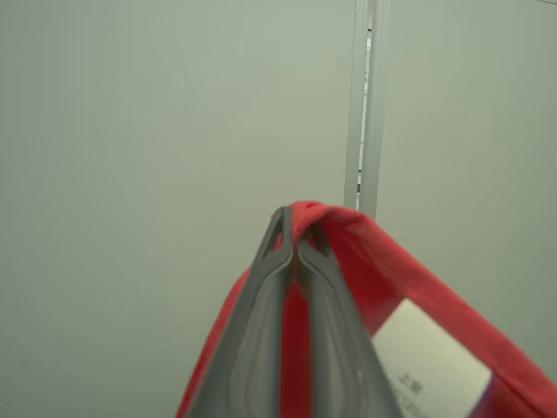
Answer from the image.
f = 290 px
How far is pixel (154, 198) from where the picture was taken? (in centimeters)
That's 56 centimeters.
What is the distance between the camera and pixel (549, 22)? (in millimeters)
About 655 millimeters from the camera.
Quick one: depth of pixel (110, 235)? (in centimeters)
Maybe 56 centimeters.
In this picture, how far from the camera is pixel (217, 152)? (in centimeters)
It's roughly 57 centimeters from the lens.
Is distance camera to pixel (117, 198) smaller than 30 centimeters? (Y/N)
N
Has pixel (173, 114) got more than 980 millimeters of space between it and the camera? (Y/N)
N
